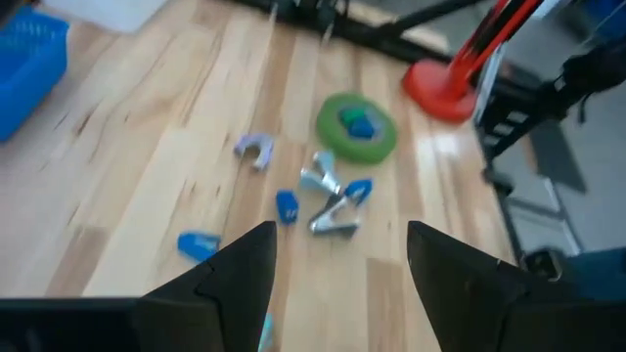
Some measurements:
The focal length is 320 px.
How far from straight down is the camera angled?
~39 deg
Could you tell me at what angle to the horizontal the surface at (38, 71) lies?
~80 deg
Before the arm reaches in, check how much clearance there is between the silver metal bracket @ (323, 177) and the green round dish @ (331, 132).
~1.0 cm
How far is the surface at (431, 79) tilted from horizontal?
~2 deg
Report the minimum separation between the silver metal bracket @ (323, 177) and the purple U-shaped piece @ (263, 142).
~4.1 cm
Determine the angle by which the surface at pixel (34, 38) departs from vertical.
~10 deg
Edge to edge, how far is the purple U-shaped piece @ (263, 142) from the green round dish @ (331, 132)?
~7.1 cm
